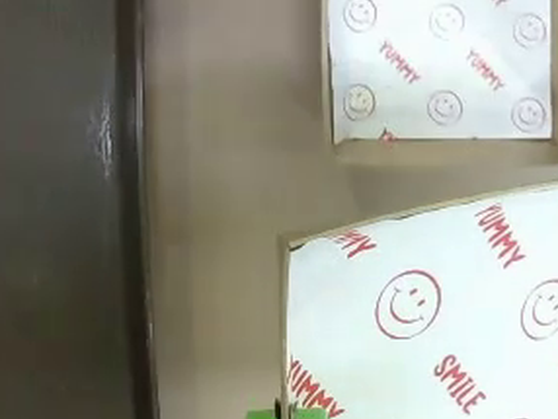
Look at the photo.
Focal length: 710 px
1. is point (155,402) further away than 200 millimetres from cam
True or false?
True.
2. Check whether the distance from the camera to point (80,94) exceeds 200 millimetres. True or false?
True.
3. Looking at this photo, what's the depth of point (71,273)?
357 millimetres.
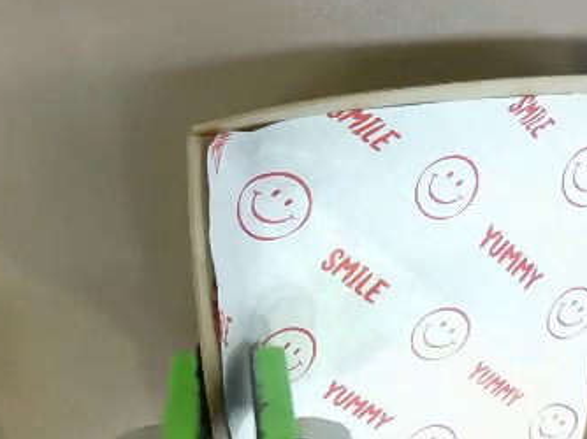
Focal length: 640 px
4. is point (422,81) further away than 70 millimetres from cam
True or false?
True.
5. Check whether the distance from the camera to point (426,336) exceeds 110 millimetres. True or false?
True.
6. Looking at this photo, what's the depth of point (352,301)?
168 millimetres.
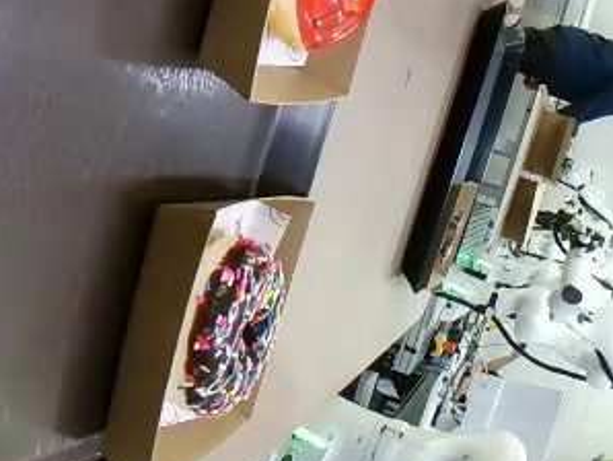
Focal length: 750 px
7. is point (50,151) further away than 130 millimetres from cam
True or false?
True.
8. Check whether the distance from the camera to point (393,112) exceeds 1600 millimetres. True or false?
False.
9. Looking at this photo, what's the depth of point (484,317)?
3039 millimetres.
